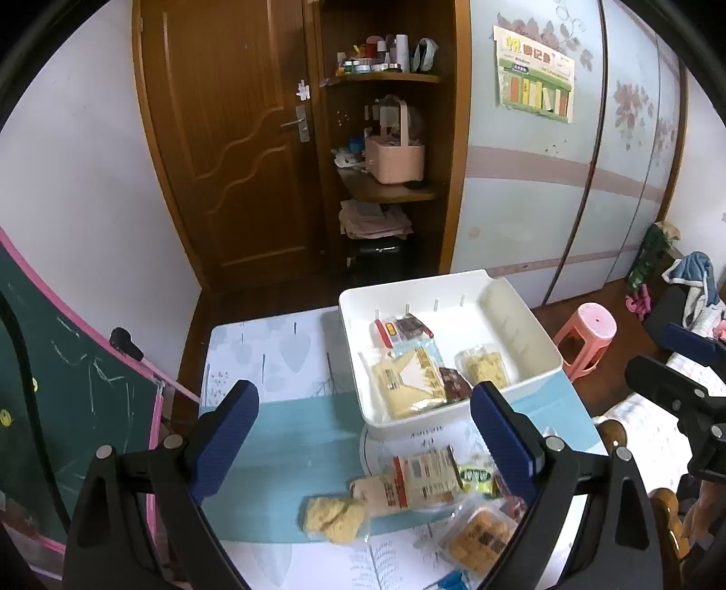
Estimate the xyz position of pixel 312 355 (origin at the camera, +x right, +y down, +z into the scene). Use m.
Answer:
(-0.087, 0.086, 0.494)

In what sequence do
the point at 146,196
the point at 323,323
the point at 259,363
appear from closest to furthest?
the point at 259,363 < the point at 323,323 < the point at 146,196

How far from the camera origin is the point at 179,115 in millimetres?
895

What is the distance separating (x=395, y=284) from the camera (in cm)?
48.7

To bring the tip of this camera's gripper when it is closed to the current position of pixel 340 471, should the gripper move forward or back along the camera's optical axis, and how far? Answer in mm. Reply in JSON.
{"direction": "forward", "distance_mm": 214}

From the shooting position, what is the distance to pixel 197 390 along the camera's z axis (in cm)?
114.7

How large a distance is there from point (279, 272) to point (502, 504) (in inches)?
64.44

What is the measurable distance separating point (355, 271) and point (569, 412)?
1.09 metres

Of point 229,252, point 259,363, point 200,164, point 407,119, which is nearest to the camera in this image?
point 259,363

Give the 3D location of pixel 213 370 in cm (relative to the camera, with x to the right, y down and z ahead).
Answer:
(-28.0, 11.8, 47.0)

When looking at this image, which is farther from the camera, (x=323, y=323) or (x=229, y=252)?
(x=229, y=252)

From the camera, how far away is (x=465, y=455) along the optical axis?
0.35 metres

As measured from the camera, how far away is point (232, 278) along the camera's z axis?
162.8 cm

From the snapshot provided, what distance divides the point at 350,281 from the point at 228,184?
86.4 centimetres

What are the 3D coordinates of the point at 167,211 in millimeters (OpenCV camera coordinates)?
(-1052, -522, 1184)

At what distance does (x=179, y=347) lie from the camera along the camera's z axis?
122.2 cm

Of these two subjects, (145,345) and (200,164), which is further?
(200,164)

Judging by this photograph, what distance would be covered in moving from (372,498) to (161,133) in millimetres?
1634

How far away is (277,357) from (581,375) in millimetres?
1393

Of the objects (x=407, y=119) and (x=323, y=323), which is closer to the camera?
(x=323, y=323)

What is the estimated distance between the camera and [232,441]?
82 millimetres

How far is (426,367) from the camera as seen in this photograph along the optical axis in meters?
0.43

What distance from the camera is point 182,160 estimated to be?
3.498 ft

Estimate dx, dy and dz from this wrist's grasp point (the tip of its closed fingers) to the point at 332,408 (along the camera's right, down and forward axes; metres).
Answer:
(-0.044, 0.124, 0.288)

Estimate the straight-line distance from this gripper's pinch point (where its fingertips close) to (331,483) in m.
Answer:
0.29

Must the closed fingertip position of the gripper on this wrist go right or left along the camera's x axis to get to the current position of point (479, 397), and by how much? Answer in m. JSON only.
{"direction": "right", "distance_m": 0.049}

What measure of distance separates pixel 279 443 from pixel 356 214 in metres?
1.10
